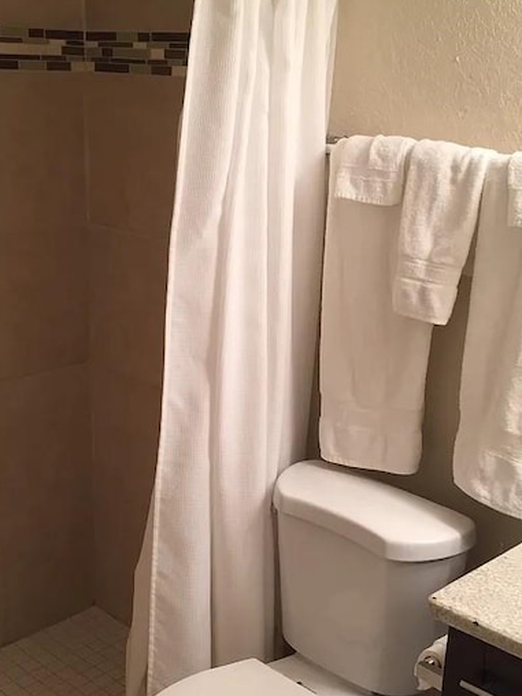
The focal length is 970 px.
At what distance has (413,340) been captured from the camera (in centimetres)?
190

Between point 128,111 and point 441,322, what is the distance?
106 cm

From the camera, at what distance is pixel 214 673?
190cm

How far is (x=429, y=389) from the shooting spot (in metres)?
1.99

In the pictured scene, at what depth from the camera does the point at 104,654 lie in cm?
268

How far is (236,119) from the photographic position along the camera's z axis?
185 centimetres

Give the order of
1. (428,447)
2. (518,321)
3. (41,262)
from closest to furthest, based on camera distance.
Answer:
(518,321) < (428,447) < (41,262)

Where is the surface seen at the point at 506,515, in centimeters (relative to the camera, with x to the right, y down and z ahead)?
(48, 33, 189)

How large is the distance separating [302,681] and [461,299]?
0.85 metres

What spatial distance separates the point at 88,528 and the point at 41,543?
0.53 feet

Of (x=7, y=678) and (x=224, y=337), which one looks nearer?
(x=224, y=337)

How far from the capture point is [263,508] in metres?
2.06

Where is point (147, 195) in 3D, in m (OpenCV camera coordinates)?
(-0.28, -0.38, 2.43)

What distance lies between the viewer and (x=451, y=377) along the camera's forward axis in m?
1.96

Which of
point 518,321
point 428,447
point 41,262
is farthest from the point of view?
point 41,262

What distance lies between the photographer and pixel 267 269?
197 cm

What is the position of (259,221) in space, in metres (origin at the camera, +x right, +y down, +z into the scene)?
(0.00, -0.25, 1.92)

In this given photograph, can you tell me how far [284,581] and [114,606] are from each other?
0.98m

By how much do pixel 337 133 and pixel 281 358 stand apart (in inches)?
19.3

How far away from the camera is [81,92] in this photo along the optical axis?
8.25ft

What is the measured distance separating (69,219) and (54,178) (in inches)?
4.6

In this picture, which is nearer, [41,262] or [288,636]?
[288,636]

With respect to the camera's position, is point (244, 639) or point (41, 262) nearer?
point (244, 639)
